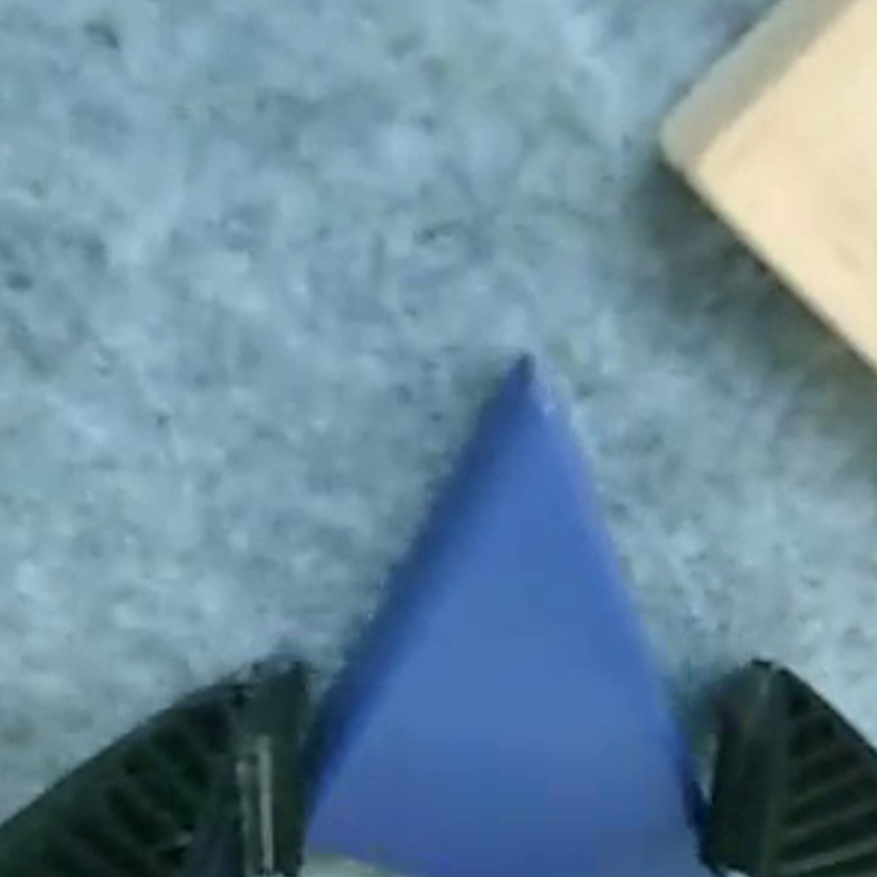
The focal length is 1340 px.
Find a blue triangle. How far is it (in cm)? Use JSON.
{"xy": [498, 737], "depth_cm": 11.0}
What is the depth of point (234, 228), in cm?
9.4
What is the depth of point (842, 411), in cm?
10.7
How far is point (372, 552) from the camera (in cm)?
10.9
